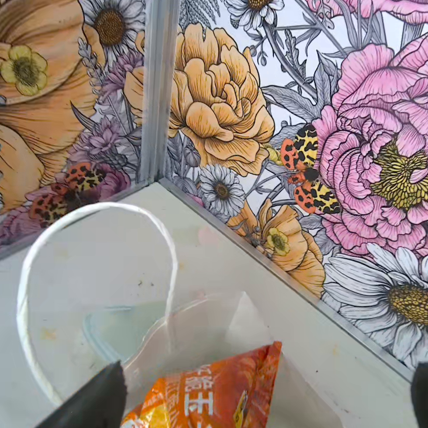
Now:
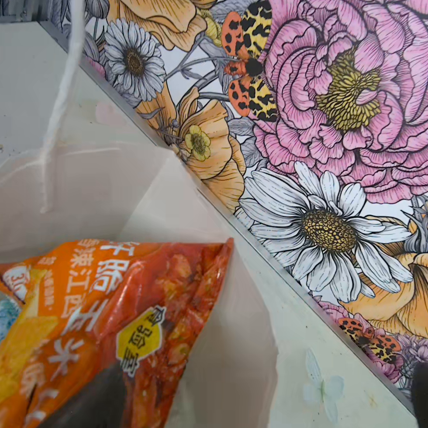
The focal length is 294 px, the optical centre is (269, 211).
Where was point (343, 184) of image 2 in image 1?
[420, 256]
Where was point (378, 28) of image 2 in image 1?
[411, 118]
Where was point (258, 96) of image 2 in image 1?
[319, 195]
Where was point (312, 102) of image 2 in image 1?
[368, 190]
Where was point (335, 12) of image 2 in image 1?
[369, 117]
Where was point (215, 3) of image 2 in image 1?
[272, 136]
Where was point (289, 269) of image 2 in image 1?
[389, 349]
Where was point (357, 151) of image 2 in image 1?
[426, 224]
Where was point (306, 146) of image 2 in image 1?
[373, 227]
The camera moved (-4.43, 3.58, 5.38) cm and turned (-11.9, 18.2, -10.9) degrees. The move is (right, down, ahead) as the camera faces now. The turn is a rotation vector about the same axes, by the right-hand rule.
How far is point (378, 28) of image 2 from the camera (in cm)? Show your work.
Same point in image 1: (411, 118)
Lens distortion: small, but non-square pixels can throw off triangulation
Estimated depth ≈ 36.9 cm
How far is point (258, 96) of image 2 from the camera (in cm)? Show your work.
Same point in image 1: (319, 195)
Lens distortion: small, but non-square pixels can throw off triangulation
Estimated depth ≈ 46.8 cm
